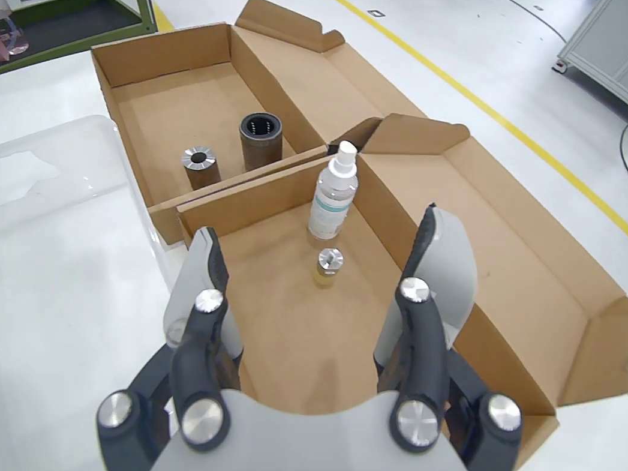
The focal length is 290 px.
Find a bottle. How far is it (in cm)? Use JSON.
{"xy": [334, 195], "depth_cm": 27.7}
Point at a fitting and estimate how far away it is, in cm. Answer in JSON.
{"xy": [328, 266], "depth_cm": 29.0}
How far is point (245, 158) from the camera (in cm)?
36.6
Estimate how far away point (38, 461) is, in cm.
21.6
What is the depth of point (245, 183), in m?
0.311
